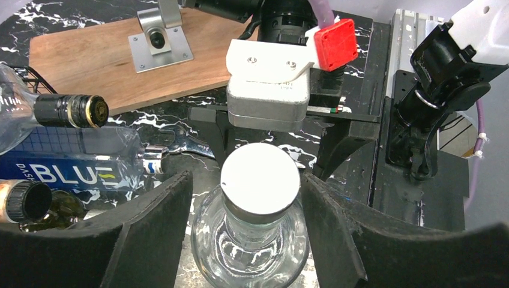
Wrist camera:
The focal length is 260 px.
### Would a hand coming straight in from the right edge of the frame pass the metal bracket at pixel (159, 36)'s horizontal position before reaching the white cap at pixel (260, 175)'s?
No.

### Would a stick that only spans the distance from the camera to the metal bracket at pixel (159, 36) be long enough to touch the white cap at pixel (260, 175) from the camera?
Yes.

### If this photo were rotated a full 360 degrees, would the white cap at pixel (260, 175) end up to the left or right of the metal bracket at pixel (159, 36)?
Right.

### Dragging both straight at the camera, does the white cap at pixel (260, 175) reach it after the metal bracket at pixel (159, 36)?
No.

